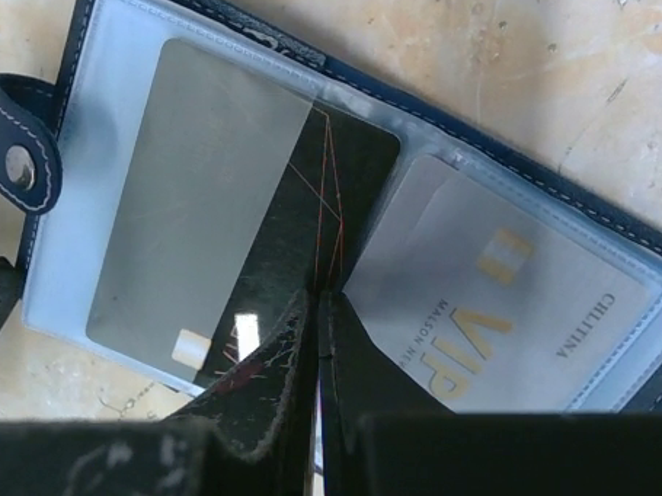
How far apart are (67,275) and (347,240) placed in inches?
2.98

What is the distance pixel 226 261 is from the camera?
151 millimetres

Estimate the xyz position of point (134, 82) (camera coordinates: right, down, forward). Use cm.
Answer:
(-4.3, -3.7, 13.7)

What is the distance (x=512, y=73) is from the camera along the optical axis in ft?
0.413

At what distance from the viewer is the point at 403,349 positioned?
0.148m

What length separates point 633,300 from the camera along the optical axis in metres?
0.126

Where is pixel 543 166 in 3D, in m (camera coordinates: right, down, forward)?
(0.044, -0.017, 0.130)

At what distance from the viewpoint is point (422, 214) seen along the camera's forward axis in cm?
13.5

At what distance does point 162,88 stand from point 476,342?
0.293 ft

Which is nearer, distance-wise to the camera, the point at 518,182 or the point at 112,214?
the point at 518,182

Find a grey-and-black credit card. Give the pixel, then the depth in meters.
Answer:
(217, 211), 0.146 meters

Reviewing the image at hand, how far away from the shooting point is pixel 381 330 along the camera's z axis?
0.148 meters

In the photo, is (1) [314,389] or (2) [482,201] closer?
(1) [314,389]

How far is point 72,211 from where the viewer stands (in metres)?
0.155

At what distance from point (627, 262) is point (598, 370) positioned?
0.083 feet

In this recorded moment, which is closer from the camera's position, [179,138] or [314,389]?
[314,389]

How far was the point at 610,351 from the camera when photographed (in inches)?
5.19
